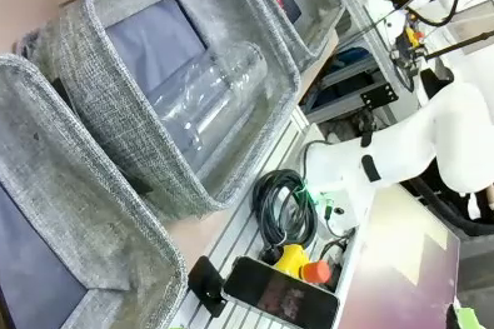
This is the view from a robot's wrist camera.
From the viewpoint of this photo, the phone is 620 millimetres away.
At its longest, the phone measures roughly 163 millimetres.
